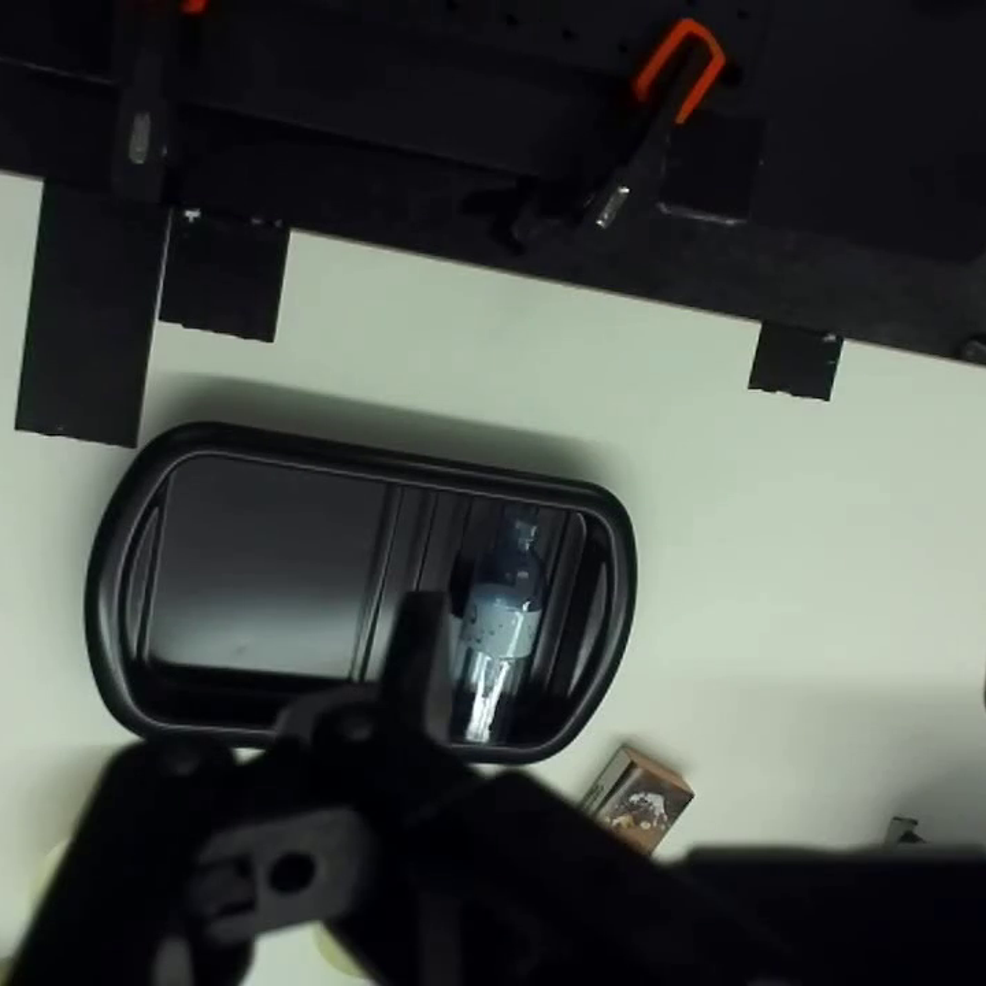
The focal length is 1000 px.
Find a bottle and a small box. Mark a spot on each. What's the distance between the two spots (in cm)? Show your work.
Bottle: at (501, 611), depth ≈ 48.0 cm
Small box: at (636, 799), depth ≈ 53.7 cm
Gap in the image plane ≈ 12.8 cm
Depth gap = 53.7 − 48.0 = 5.7 cm
Total distance = √(gap in the image plane² + depth gap²) = √(12.8² + 5.7²) = 14.0 cm
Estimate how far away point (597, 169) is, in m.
0.458
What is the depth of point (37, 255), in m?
0.414
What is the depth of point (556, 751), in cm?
51.6
